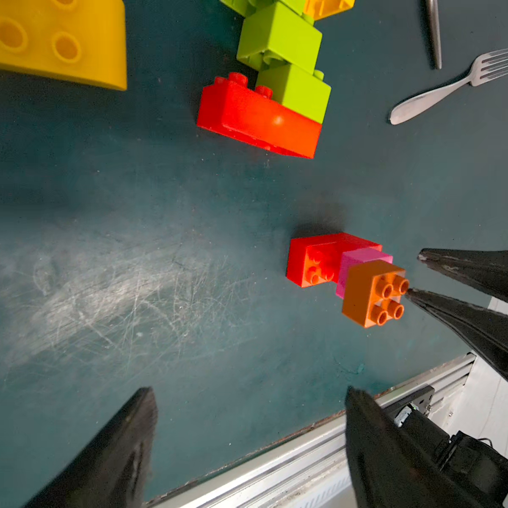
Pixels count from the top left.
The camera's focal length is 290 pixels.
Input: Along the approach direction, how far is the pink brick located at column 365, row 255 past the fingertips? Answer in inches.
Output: About 4.6 inches.
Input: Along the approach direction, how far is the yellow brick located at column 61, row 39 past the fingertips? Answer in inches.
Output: About 2.4 inches.
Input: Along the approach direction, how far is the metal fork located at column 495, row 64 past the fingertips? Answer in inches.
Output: About 12.0 inches.
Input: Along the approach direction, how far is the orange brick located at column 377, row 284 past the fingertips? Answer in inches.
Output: About 3.2 inches.
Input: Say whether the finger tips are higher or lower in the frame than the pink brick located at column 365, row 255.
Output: The finger tips are lower in the frame.
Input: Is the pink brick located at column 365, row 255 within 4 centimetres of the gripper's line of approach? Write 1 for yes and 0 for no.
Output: 0
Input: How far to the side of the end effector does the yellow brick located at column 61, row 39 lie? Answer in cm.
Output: Best guess: 7.0 centimetres left.
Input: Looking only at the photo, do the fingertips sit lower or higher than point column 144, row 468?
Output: The fingertips are higher in the photo.
